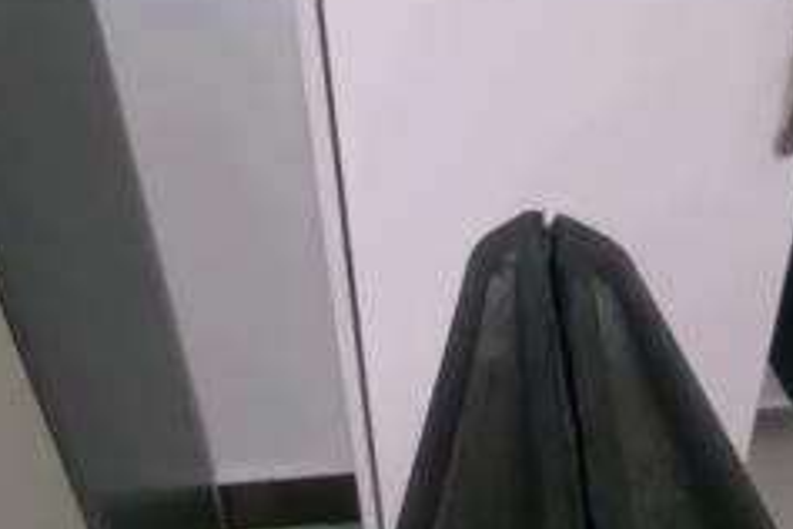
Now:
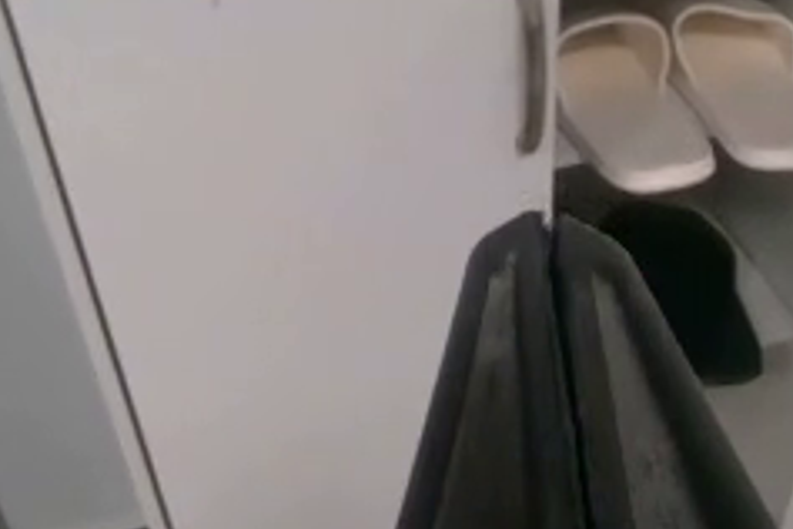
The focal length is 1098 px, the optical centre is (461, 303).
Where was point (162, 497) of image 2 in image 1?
[373, 445]
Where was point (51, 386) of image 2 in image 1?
[272, 326]
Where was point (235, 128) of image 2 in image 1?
[504, 97]
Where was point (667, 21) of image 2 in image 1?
out of view
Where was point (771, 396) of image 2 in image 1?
out of view
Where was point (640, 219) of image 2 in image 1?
out of view
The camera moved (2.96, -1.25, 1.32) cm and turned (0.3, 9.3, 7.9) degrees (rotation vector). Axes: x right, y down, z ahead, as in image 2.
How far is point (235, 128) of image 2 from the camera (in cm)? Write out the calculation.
In image 1: (504, 97)
Lens distortion: small
With the camera's turn undone = (504, 97) rotated by (-0.3, -9.3, -7.9) degrees = (297, 109)
Parallax in x = 297 − 235 = 62 px
Pixels from centre = 297 − 461 = -164 px
Depth = (focal length × move right − pixels from centre × move ahead) ÷ parallax = (1098 × 2.96 − (-164) × 1.32) ÷ 62 = (3250.08 − (-216.48)) ÷ 62 = 3466.56 ÷ 62 = 55.9 cm
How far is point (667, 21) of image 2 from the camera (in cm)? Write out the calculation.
In image 1: out of view, so can't triangulate
Depth ≈ 76.9 cm
